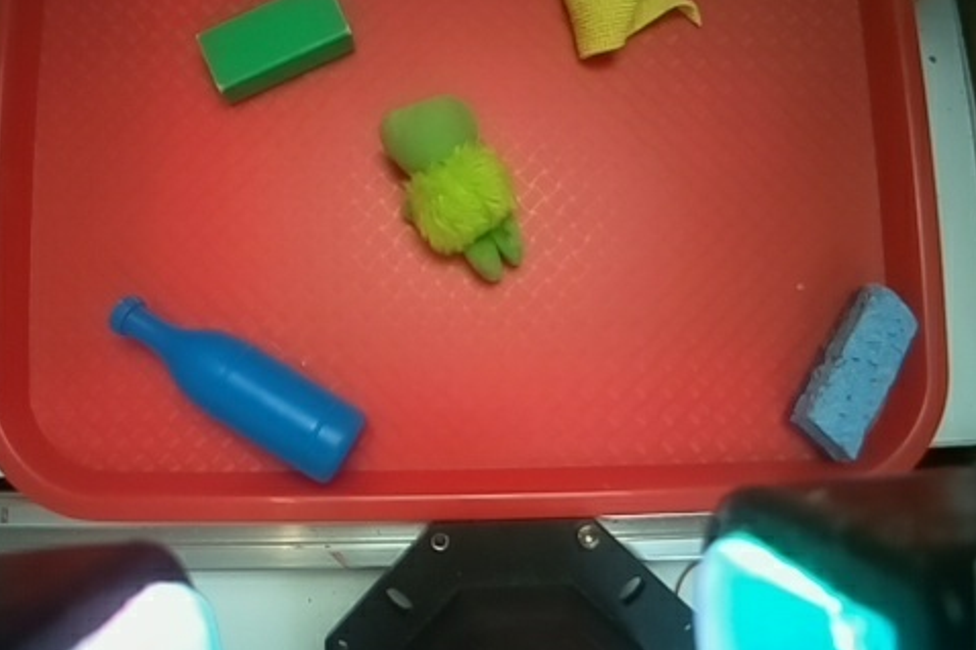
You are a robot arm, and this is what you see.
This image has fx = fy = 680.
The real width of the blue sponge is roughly 3.0 cm.
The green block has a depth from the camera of 28.0 cm.
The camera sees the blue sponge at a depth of 27.0 cm.
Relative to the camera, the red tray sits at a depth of 28.4 cm.
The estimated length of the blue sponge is 7.1 cm.
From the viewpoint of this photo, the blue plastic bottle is 25.9 cm away.
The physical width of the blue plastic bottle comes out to 3.2 cm.
